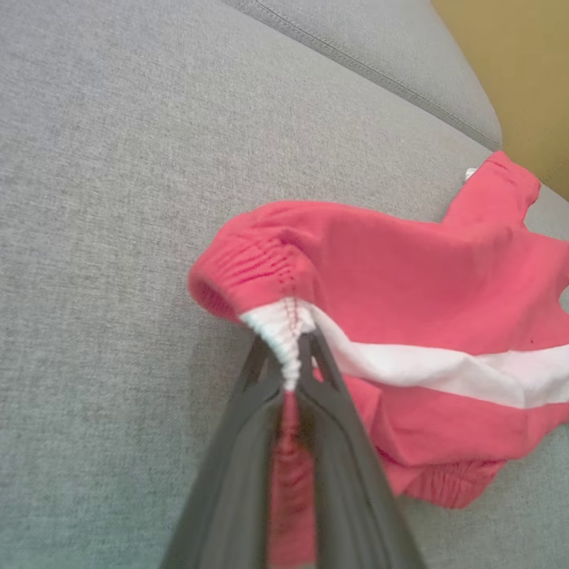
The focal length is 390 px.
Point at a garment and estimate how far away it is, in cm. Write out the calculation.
Pixel: (472, 364)
Edges: (342, 205), (516, 458)
Size in pixels = sqrt((516 - 342)**2 + (458 - 205)**2) = 307 px
Real size ~ 12.3 cm
Distance = focal length * real size / size in pixels = 390 * 12.3 / 307 = 15.6 cm
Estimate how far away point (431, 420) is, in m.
0.137
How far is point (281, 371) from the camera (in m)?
0.085
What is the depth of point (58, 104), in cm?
15.8
